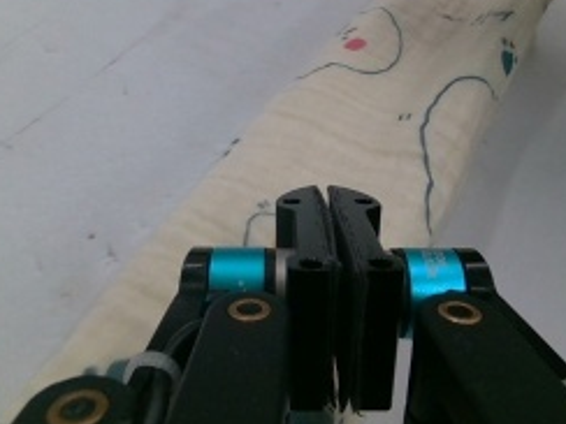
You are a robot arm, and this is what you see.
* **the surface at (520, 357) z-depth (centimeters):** 6.3
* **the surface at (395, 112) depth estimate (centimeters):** 17.8
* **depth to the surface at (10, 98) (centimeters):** 17.9
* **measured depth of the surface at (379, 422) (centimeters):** 14.2
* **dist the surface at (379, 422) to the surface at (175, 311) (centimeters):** 8.9
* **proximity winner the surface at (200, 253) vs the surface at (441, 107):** surface at (200, 253)
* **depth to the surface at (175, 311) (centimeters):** 7.8
